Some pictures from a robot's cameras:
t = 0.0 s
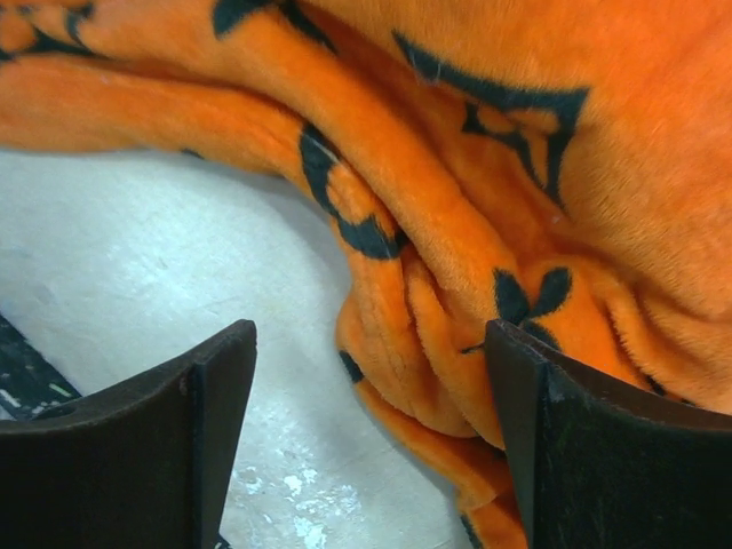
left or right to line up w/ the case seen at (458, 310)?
right
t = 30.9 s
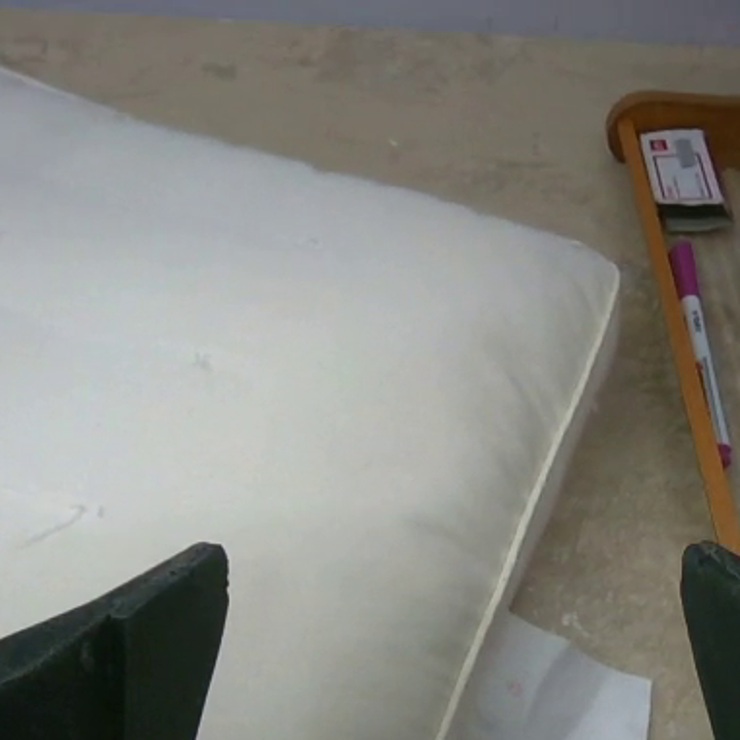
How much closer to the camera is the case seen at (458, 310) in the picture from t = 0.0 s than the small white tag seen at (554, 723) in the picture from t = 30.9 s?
11.4 cm
